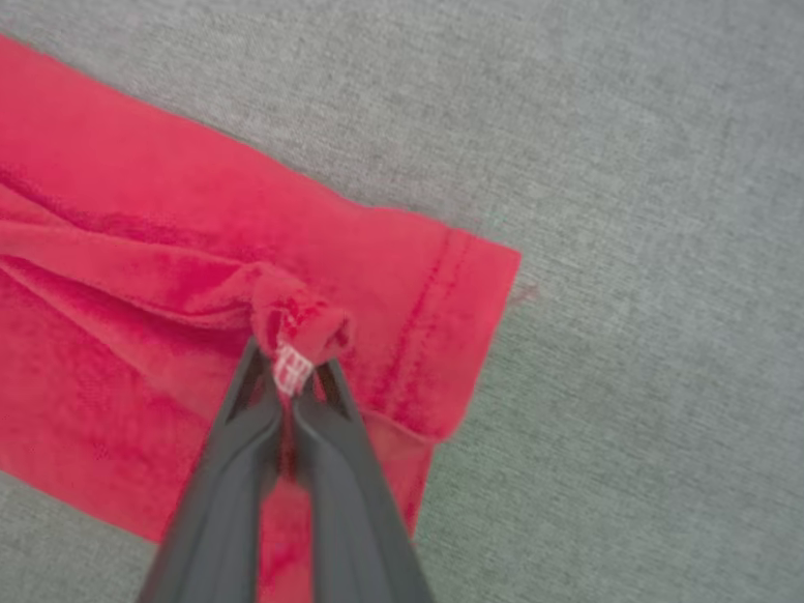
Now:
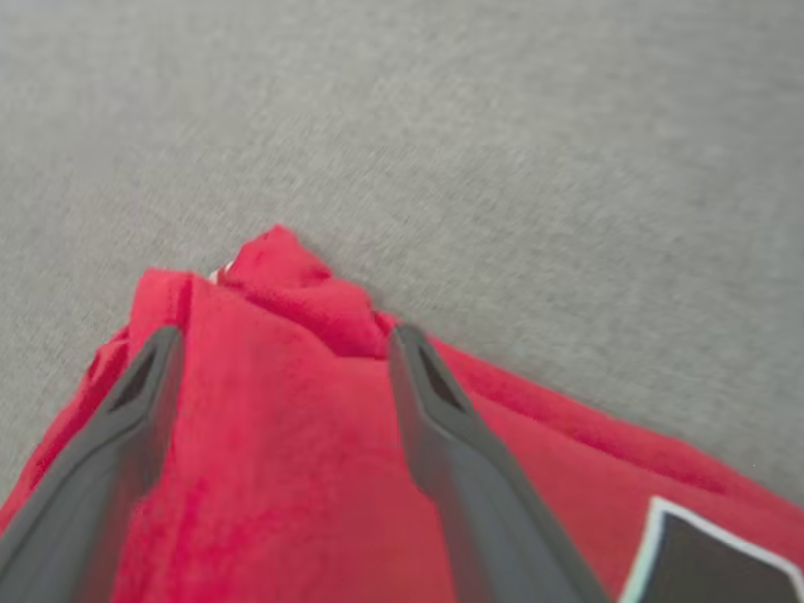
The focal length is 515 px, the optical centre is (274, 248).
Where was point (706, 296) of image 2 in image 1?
out of view
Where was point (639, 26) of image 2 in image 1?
out of view
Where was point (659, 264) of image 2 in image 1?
out of view
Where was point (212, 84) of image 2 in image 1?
out of view
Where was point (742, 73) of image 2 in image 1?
out of view
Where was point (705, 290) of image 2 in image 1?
out of view
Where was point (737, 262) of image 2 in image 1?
out of view
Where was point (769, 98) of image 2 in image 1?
out of view
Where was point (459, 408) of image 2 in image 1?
on the gripper
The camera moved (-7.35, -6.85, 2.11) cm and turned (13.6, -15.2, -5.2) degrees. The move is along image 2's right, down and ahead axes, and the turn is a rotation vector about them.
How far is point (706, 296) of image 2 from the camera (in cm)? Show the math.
In image 1: out of view, so can't triangulate
Estimated depth ≈ 15.6 cm
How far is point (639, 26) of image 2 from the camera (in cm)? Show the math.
In image 1: out of view, so can't triangulate
Estimated depth ≈ 20.4 cm
